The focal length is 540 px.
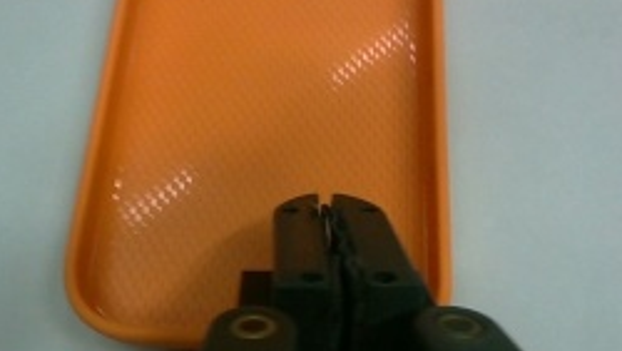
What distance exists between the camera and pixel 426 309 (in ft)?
0.231

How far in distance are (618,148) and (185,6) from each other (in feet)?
0.358

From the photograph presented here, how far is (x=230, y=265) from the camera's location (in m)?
0.112

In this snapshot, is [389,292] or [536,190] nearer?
[389,292]

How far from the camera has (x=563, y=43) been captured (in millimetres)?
142

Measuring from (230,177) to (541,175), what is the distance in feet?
0.231

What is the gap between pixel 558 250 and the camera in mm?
120

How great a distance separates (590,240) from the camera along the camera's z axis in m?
0.121

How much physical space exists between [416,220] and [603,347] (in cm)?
4.5

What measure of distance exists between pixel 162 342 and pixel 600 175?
103 millimetres

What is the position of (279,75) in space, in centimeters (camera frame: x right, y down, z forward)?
(-0.8, -2.3, 13.1)

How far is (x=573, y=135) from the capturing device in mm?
132

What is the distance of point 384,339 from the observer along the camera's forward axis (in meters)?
0.069

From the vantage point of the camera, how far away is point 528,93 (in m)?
0.136

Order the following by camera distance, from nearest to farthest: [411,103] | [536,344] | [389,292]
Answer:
[389,292], [536,344], [411,103]

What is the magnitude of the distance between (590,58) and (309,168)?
0.077m

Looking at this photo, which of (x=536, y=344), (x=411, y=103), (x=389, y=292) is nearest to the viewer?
(x=389, y=292)

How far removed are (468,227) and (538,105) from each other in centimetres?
3.7

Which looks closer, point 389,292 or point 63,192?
point 389,292

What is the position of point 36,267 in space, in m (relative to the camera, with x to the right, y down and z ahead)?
(-0.059, 0.020, 0.110)

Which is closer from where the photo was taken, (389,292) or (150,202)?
(389,292)

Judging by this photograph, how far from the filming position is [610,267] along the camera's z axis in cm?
11.9

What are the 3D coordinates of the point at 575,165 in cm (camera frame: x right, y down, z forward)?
(6.0, -0.2, 12.8)
